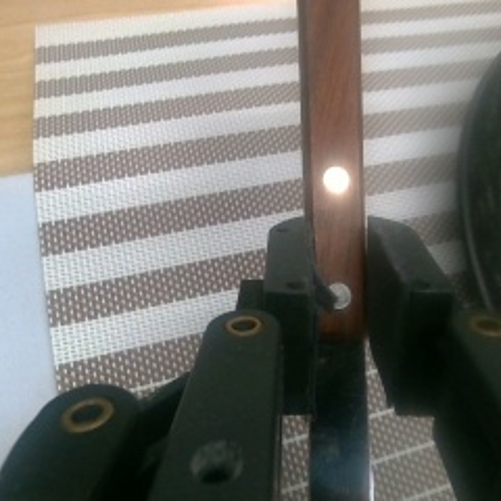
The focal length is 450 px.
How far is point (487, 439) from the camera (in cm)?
6.1
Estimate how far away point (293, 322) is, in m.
0.079
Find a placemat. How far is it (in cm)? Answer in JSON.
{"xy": [163, 188], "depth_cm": 15.3}
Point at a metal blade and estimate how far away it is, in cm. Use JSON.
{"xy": [341, 439], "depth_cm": 9.2}
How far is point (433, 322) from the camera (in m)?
0.078
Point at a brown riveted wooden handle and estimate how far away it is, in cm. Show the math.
Position in the image: (330, 157)
Opposite edges: (306, 170), (363, 169)
Size in pixels = √((363 − 306)² + (170 − 169)²) = 57 px
True size ≈ 1.3 cm
Depth = focal length × true size / size in pixels = 450 × 1.3 / 57 = 10.3 cm
